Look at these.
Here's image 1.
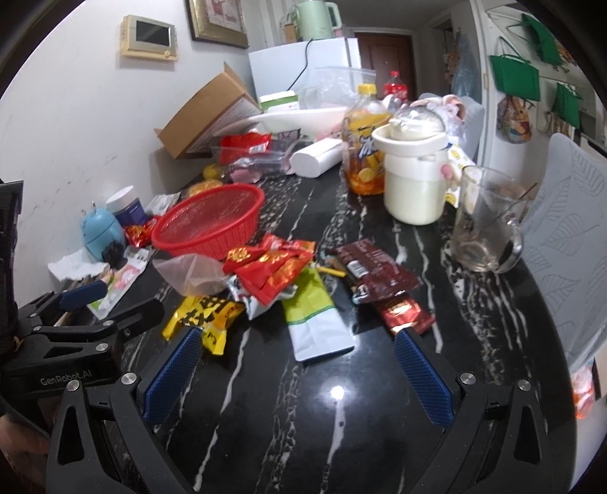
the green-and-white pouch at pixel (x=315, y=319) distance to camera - 210 millimeters.
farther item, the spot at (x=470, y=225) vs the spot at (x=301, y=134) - The spot at (x=301, y=134).
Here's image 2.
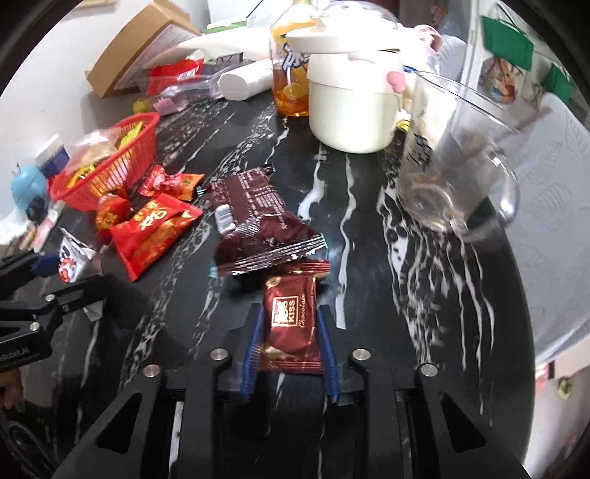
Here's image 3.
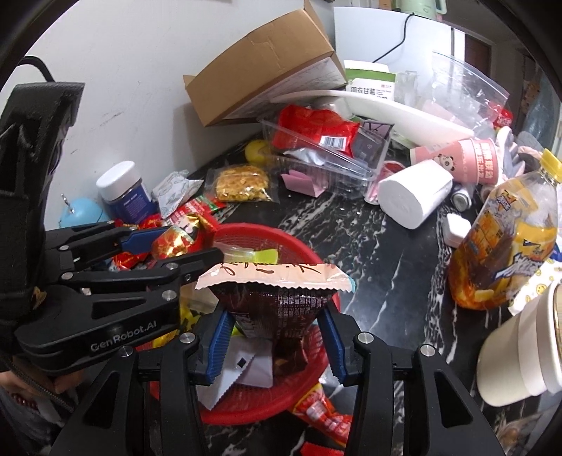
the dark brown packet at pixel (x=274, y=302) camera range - 93 millimeters.
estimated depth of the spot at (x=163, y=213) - 301 millimeters.
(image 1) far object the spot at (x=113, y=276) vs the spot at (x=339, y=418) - The spot at (x=113, y=276).
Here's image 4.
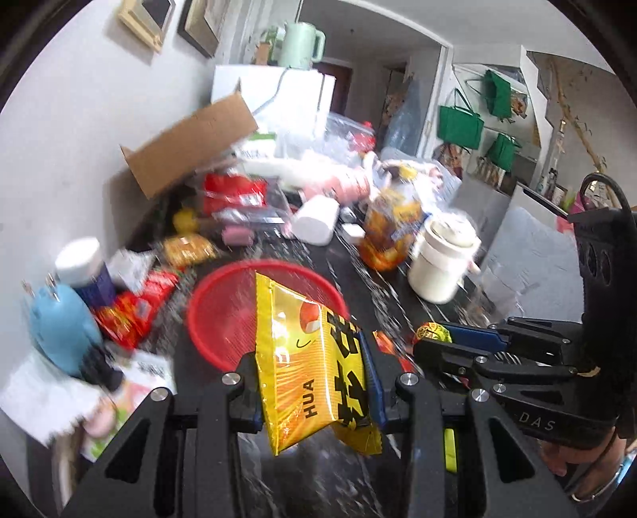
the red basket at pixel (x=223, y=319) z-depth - 292 millimeters.
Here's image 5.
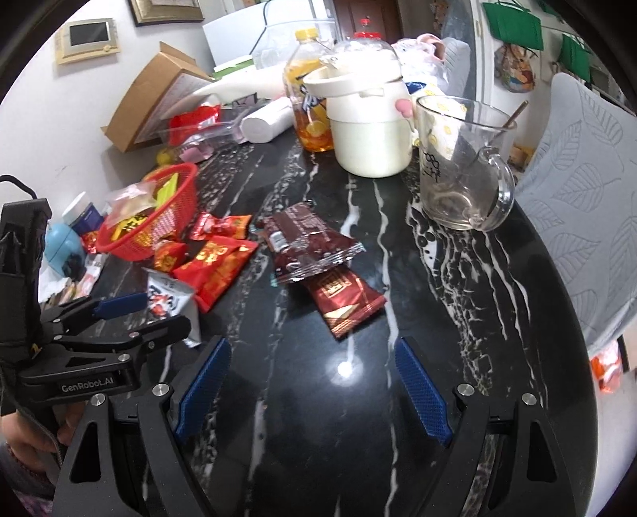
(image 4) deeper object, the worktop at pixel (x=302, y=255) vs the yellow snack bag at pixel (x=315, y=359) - The worktop.
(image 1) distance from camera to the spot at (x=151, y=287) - 291 millimeters.
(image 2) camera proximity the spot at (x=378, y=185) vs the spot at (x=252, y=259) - The spot at (x=252, y=259).
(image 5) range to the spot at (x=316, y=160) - 328 millimeters.
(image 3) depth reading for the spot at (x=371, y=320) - 190 millimeters.
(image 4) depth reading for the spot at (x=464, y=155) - 1770 millimeters.
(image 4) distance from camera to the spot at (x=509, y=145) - 1631 millimeters.
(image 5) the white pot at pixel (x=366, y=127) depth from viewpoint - 211 millimeters.
